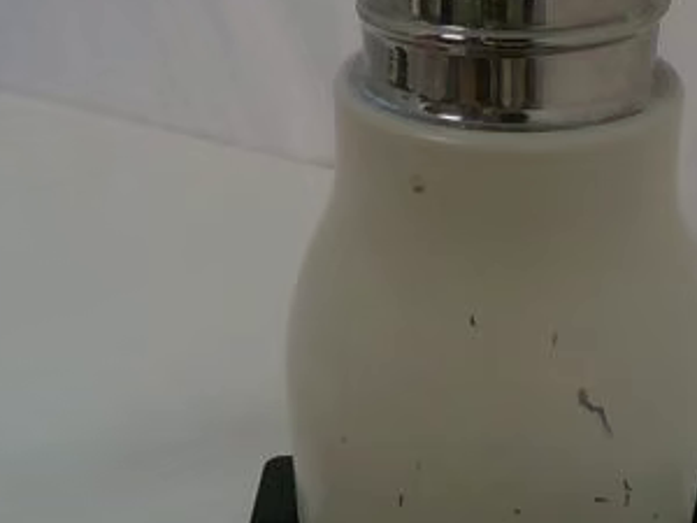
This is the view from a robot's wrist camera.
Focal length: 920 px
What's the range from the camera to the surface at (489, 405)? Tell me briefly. Approximately 12.3 cm.
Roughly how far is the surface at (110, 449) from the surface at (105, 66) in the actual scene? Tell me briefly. Looks like 34.3 cm.
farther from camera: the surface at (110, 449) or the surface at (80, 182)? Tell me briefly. The surface at (80, 182).
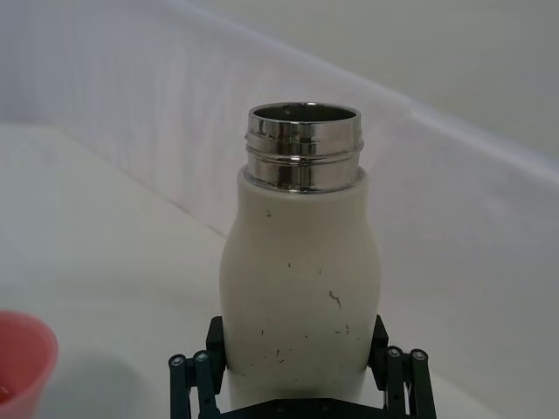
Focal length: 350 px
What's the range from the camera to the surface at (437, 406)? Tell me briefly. Approximately 38.8 cm.
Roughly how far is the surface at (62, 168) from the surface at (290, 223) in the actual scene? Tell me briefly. Looks like 58.5 cm.
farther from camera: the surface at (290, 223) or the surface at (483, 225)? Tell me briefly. The surface at (483, 225).
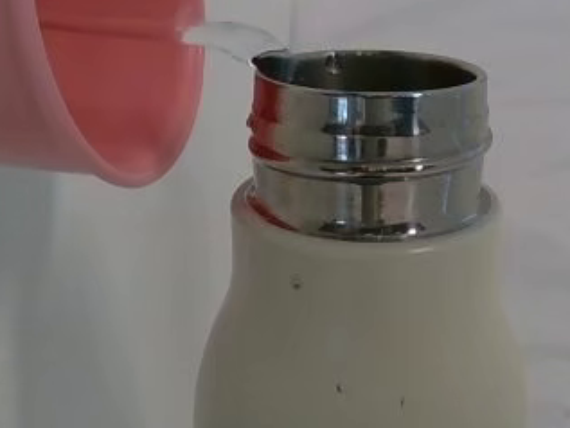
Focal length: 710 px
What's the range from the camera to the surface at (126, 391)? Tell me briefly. Approximately 28.7 cm.
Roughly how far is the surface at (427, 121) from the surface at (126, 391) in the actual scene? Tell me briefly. Looks like 21.6 cm.
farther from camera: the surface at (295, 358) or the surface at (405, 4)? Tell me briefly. The surface at (405, 4).
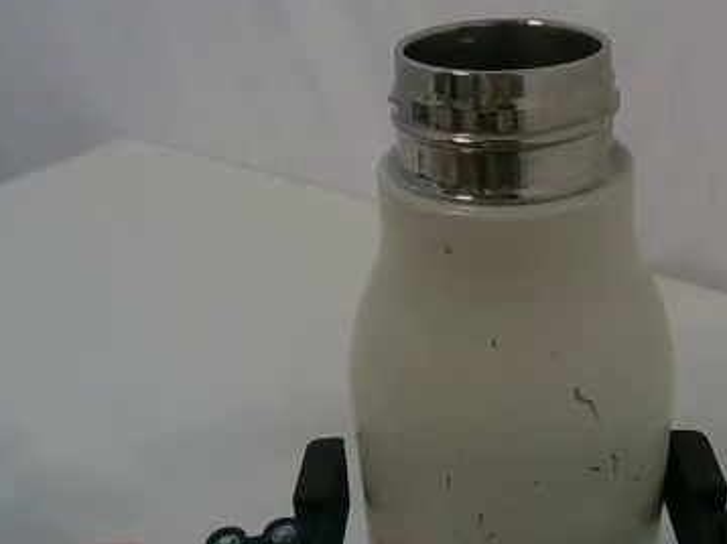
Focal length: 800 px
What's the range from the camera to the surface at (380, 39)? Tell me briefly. Approximately 52.7 cm.
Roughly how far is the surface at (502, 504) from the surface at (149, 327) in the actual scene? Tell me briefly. Looks like 38.8 cm.
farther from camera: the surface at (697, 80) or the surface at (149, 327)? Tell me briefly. The surface at (149, 327).
